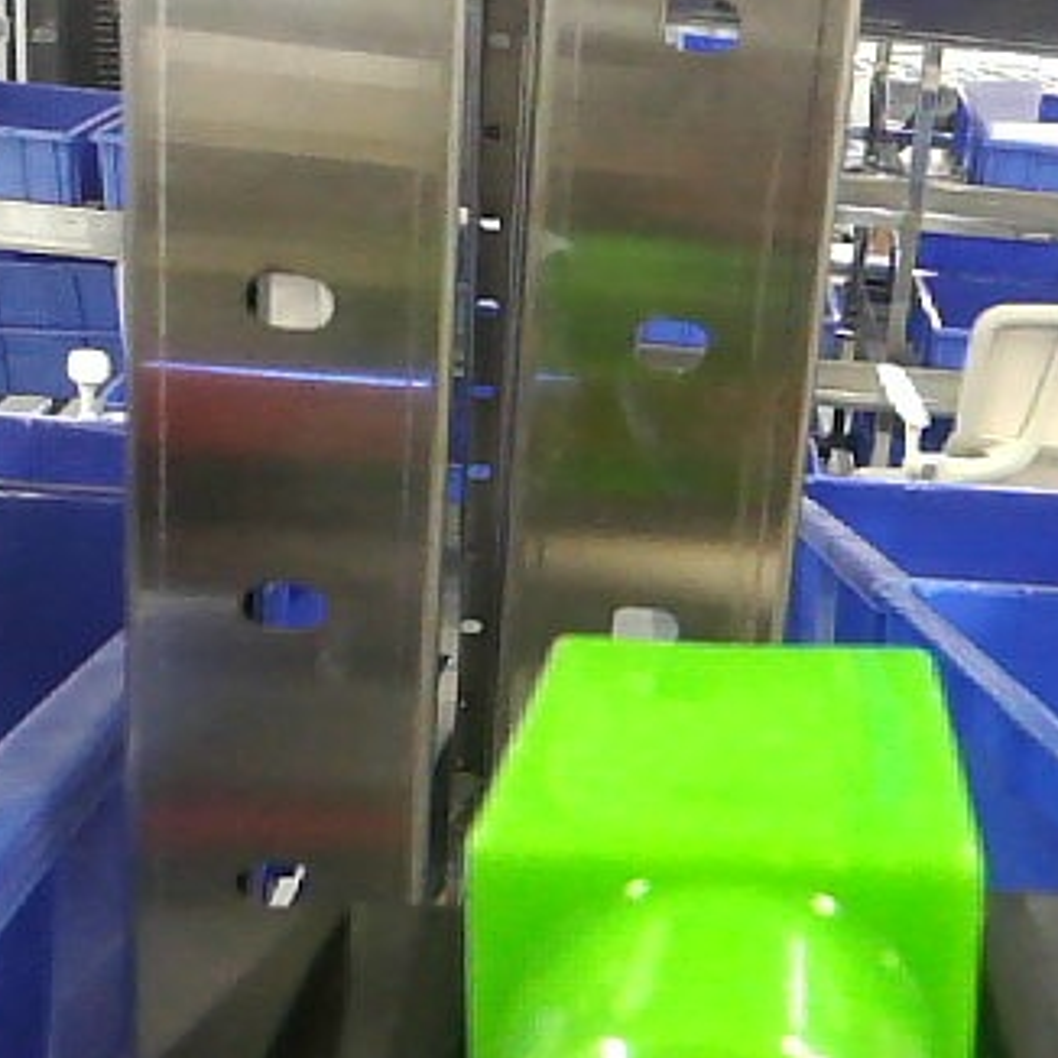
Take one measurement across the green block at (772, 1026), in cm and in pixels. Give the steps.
Physical span ≈ 3.1 cm
Opposite edges: (471, 1009), (970, 1038)
Span in pixels = sqrt((970 - 471)^2 + (1038 - 1009)^2) = 500 px
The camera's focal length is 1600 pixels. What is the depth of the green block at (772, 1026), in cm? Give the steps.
Distance from the camera = focal length * physical span / span in pixels = 1600 * 3.1 / 500 = 9.9 cm
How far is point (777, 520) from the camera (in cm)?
25.8
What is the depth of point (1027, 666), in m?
0.665
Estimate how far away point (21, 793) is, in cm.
27.1
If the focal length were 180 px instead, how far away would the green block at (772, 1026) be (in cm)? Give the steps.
Distance from the camera = focal length * physical span / span in pixels = 180 * 3.1 / 500 = 1.1 cm
